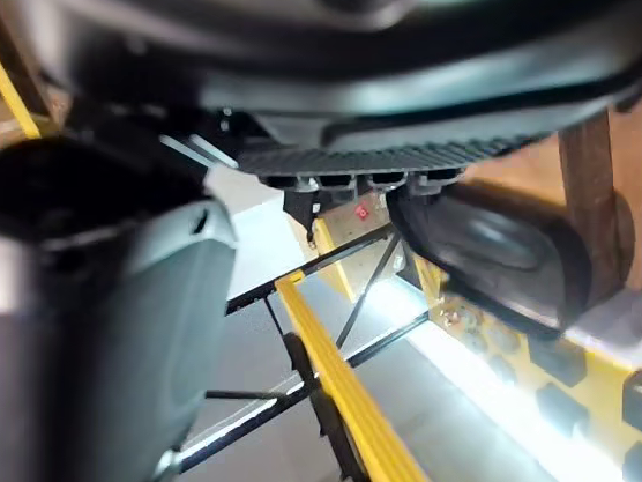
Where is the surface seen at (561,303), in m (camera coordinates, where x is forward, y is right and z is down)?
(0.304, 0.212, 0.055)

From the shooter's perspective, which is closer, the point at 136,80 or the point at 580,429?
the point at 136,80

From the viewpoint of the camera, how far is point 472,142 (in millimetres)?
64

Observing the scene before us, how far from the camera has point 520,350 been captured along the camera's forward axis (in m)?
0.95

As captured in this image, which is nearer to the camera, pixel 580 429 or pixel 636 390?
pixel 636 390

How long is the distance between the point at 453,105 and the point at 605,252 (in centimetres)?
28.8

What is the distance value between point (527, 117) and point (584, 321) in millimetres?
324

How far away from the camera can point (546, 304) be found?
1.047ft

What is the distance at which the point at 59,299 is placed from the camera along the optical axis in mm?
43

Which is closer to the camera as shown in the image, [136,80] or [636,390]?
[136,80]

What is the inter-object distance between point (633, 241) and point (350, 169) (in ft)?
0.94

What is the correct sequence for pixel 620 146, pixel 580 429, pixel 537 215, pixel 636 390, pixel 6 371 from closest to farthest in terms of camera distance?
pixel 6 371
pixel 620 146
pixel 537 215
pixel 636 390
pixel 580 429

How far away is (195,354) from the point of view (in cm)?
7.2

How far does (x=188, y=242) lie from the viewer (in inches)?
2.36

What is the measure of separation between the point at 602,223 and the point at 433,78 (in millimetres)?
288

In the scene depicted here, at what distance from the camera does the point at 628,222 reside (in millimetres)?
254

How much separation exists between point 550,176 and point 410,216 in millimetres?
210

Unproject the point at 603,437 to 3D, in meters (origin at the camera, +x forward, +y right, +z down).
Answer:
(0.790, 0.662, 0.461)

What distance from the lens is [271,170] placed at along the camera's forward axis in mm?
81

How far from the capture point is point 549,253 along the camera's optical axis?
297 millimetres

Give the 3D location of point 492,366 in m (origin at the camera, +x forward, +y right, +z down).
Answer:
(1.107, 0.552, 0.407)

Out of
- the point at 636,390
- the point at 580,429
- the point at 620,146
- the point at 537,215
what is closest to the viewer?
the point at 620,146

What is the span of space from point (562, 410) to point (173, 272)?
3.697 feet
